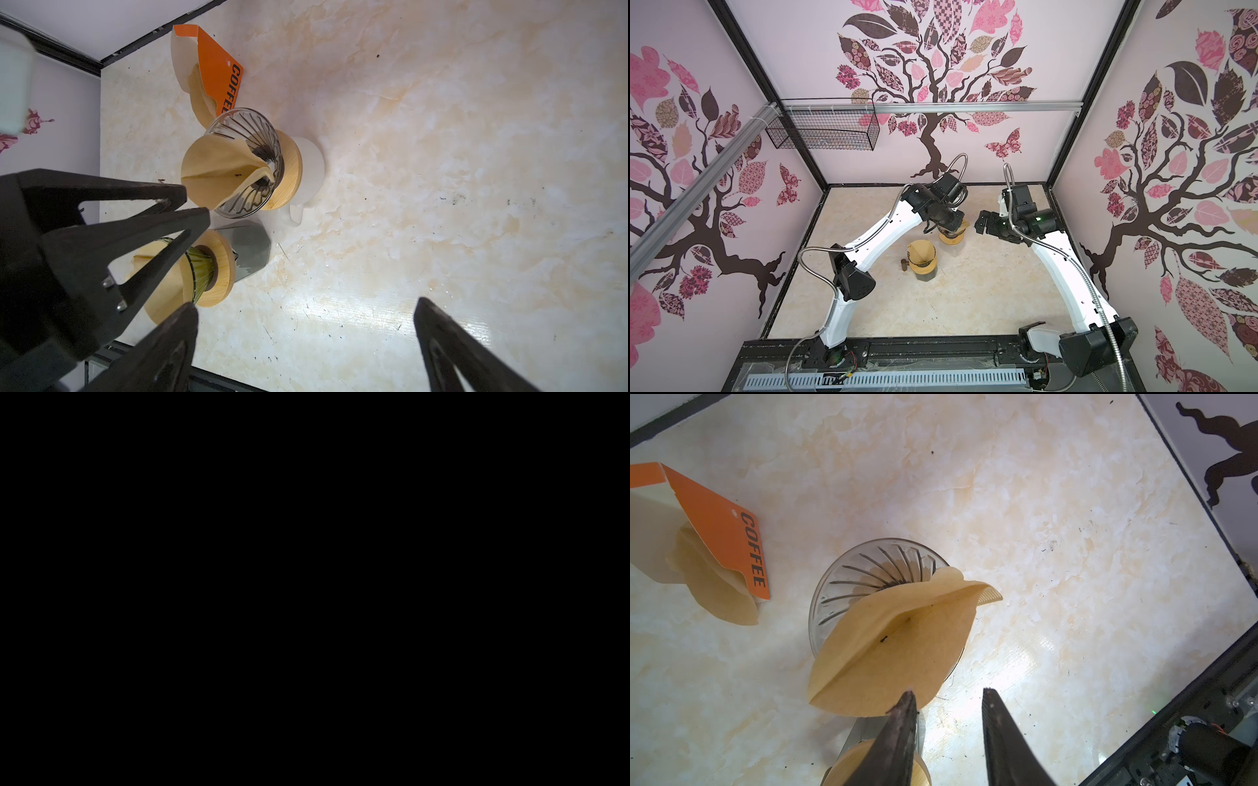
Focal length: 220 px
Starting from the current fingertip position, how should the arm move in the gripper frame to reach the orange pack @ (728, 530)? (Unit: m) A rough figure will do. Return JSON. Count left and down and forward as positive. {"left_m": 0.23, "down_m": -0.03, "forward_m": 0.18}
